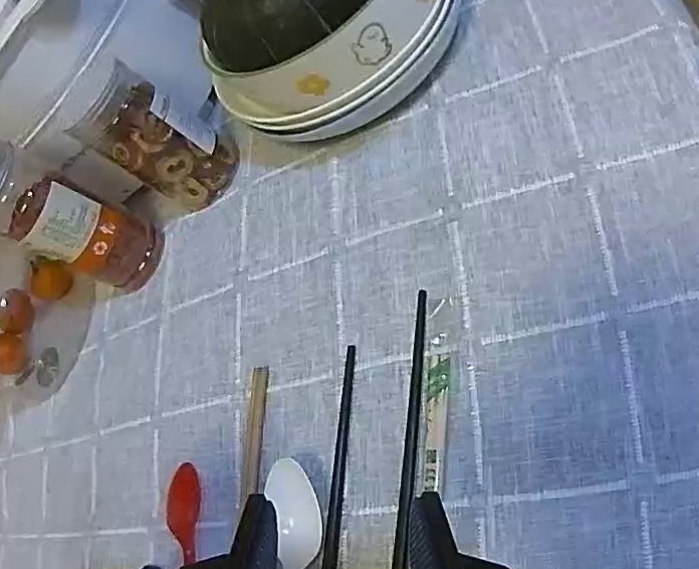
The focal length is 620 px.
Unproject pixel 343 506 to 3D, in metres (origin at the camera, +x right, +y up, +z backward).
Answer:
(-0.003, -0.104, -0.280)

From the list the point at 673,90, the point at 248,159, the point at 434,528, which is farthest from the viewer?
the point at 248,159

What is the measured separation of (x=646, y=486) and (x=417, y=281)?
5.75 inches

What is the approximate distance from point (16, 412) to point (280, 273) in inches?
11.99

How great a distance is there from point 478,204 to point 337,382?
0.113m

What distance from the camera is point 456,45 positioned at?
1.146ft

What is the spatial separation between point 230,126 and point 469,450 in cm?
30.0

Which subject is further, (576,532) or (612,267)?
(612,267)

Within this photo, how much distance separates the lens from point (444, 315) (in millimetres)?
289

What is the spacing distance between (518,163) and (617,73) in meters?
0.072

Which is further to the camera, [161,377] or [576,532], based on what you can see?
[161,377]

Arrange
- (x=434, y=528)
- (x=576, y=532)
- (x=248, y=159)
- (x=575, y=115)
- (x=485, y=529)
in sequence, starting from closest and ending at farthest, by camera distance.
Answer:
(x=434, y=528) → (x=576, y=532) → (x=485, y=529) → (x=575, y=115) → (x=248, y=159)

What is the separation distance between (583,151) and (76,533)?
0.400m

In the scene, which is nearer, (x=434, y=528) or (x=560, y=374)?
(x=434, y=528)

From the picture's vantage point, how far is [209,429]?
344 millimetres

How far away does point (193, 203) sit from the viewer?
0.422m

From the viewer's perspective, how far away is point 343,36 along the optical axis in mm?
300

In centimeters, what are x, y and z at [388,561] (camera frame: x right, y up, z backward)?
(1.8, -12.3, -25.7)

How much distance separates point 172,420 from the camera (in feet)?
1.195

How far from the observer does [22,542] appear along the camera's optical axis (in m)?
0.416

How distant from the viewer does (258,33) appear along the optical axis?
0.310 metres

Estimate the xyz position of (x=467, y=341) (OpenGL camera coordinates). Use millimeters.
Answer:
(54, -25, -278)

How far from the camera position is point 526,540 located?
0.229 metres
